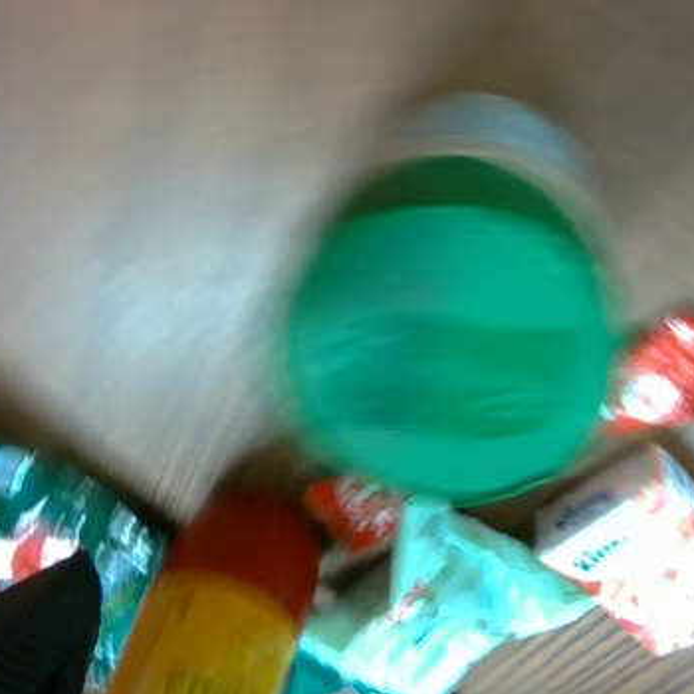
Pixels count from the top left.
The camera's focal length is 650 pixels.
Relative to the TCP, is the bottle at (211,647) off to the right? no
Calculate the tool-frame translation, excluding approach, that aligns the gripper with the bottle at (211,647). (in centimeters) 6 left, 10 down
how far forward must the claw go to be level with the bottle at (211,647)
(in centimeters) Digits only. 8
